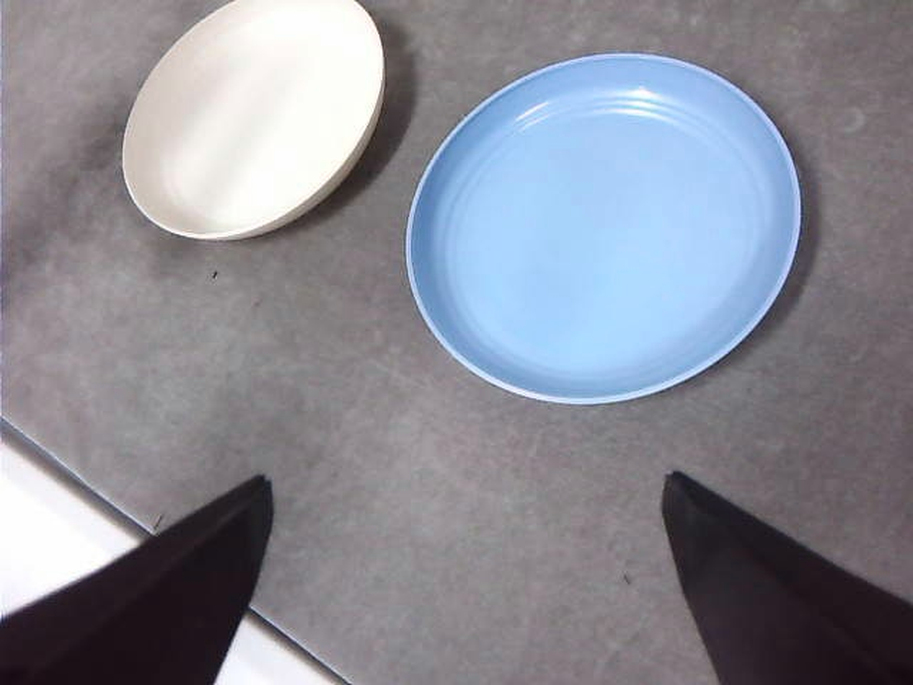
To centre the blue plate at <604, 231> in the photo, should the camera be panned right or left? Right.
In photo terms, if a rope tied to the blue plate at <604, 231> is pulled rightwards, does the blue plate at <604, 231> move away from the centre or toward the centre? Away from the centre.
Suppose the right side of the image were blacked out. Would the part of the white plate at <254, 114> be hidden? No.
